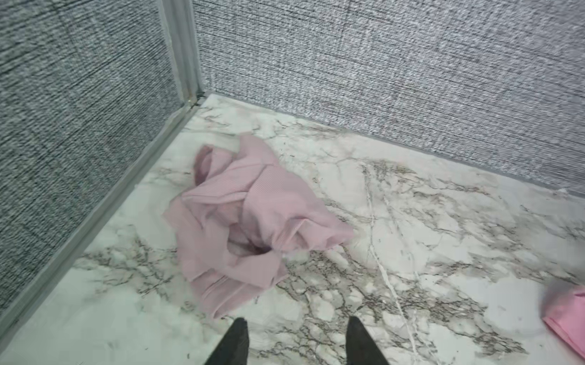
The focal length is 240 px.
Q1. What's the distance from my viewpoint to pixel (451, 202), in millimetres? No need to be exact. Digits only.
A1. 415

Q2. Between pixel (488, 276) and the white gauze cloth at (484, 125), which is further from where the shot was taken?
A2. No white gauze cloth in this image

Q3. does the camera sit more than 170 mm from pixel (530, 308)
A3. Yes

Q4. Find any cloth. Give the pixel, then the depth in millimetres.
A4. (243, 223), 291 mm

